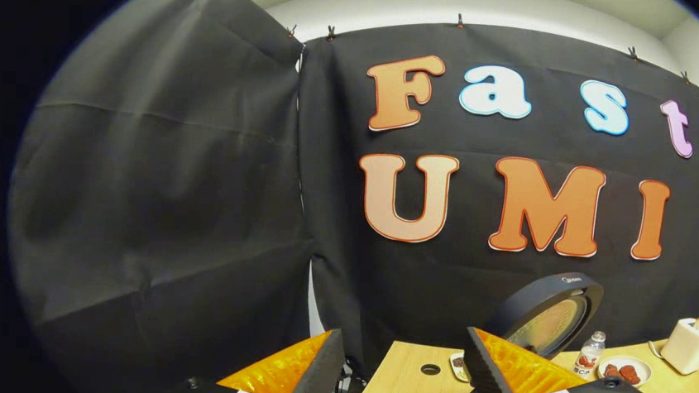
The spot at pixel (594, 83) lies at roughly 538 mm from the camera.
The distance from the camera to the spot at pixel (480, 268) is 719 mm.
Seen from the camera, the spot at pixel (352, 227) lies at a depth of 993 mm.
The actual distance between the spot at pixel (480, 268) and the spot at pixel (594, 83) is close to 876 mm.
Looking through the camera, the spot at pixel (581, 116) is about 575 mm away.
In camera coordinates, the spot at pixel (473, 129) has a depth of 746 mm.
